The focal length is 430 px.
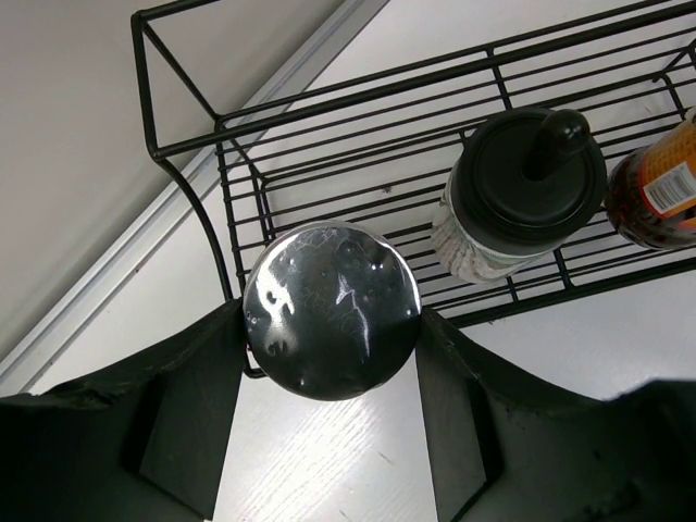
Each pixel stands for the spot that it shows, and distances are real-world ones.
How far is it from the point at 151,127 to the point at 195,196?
1.73 inches

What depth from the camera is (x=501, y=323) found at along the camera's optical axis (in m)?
0.41

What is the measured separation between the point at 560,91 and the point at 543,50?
0.973 feet

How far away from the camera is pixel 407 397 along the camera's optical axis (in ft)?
1.34

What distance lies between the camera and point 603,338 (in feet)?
1.32

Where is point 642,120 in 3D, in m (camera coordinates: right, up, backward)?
(0.301, 0.148, -0.432)

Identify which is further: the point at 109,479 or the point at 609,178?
the point at 609,178

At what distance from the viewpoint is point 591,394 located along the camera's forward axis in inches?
15.51

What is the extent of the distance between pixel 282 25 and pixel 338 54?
0.227 ft

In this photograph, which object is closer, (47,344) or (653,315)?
(653,315)

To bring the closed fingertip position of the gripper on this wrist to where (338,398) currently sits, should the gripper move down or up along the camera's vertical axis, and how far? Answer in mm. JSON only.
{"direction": "down", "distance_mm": 29}

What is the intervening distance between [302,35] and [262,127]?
14.17 inches

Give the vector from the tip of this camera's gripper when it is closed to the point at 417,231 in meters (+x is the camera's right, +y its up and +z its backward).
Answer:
(0.075, 0.051, -0.282)

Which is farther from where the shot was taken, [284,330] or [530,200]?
[530,200]

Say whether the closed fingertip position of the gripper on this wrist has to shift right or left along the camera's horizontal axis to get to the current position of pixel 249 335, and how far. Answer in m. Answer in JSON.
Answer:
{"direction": "left", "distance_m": 0.026}

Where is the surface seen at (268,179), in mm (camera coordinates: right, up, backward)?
(-85, 90, -453)

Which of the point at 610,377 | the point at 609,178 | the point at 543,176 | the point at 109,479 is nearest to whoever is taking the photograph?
the point at 109,479

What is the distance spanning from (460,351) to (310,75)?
45.9cm

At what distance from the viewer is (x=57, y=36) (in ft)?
0.93

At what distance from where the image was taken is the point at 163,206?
48.0cm

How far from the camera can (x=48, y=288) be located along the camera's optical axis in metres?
0.45

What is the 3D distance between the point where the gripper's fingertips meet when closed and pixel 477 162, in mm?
94

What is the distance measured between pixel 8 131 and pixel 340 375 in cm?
31.6

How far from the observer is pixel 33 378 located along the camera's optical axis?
448 millimetres

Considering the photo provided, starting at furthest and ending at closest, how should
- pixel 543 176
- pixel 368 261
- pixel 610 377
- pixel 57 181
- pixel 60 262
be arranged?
pixel 60 262, pixel 610 377, pixel 57 181, pixel 543 176, pixel 368 261

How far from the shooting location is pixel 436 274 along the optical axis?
0.42m

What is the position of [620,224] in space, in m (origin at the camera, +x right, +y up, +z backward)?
(0.173, 0.026, -0.268)
